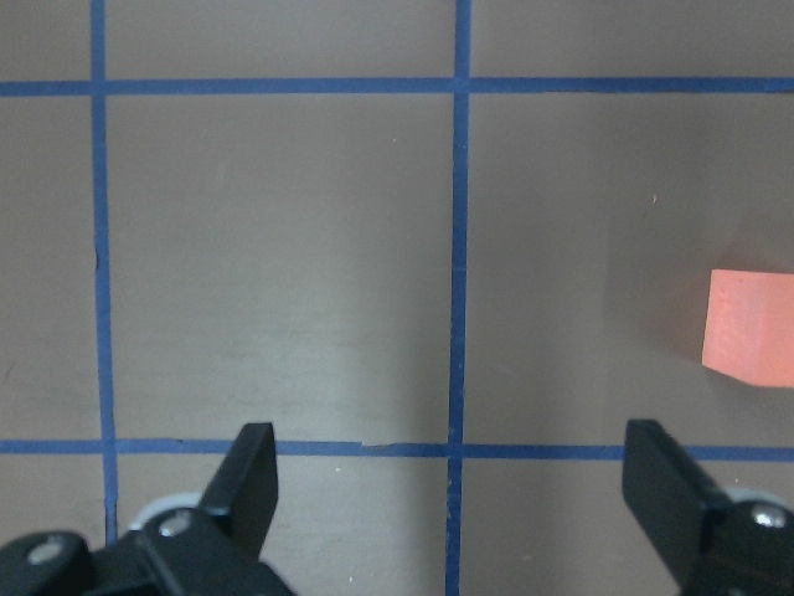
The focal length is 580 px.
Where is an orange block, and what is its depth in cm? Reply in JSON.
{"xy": [748, 344], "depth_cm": 33.5}
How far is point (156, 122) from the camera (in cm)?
38.1
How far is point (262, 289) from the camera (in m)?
0.388
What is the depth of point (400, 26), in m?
0.372
